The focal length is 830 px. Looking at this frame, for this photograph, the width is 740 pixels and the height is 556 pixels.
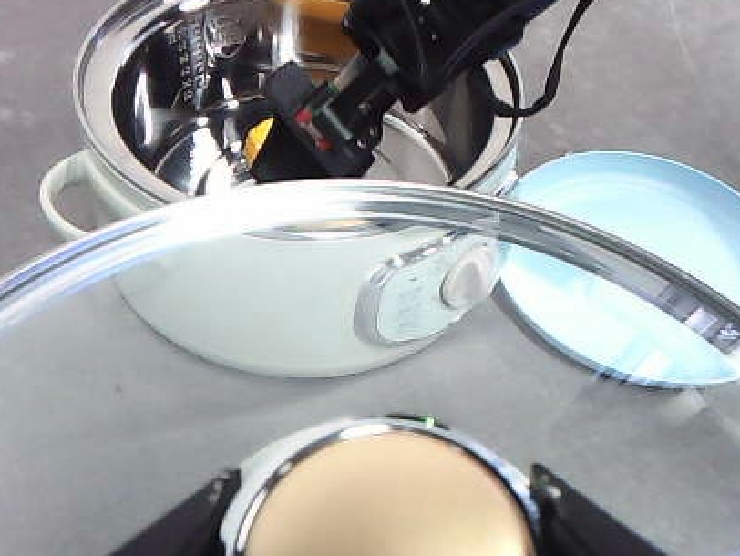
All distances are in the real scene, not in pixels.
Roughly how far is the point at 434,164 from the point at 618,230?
0.142 meters

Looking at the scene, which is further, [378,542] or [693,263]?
[693,263]

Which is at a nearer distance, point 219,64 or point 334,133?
point 334,133

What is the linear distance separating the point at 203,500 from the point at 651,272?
11.3 centimetres

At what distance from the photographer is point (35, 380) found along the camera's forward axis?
47.6 centimetres

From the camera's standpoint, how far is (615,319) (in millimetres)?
520

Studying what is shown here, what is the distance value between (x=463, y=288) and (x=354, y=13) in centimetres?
14.3

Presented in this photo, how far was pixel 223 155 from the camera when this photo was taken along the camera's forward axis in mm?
536

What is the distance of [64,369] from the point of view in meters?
0.482

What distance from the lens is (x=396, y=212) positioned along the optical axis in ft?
0.680

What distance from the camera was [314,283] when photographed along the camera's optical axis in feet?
1.301

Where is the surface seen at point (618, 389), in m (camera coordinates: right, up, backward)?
(0.150, -0.067, -0.493)

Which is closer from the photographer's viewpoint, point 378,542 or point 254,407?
point 378,542

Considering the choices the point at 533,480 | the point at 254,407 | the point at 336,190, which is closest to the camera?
the point at 533,480

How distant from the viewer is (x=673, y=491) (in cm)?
45.1

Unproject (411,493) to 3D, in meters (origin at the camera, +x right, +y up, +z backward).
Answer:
(0.005, -0.027, -0.101)

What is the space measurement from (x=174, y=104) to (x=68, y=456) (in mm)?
218

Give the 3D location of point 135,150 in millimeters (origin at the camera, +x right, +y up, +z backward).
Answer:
(-129, 70, -466)

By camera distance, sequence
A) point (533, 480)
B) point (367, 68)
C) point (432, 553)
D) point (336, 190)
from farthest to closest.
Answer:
point (367, 68)
point (336, 190)
point (533, 480)
point (432, 553)

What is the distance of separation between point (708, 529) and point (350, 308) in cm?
22.7

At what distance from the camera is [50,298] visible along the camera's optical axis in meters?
0.181

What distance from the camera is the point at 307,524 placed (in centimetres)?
9.8

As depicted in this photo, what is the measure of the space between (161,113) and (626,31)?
1.442ft
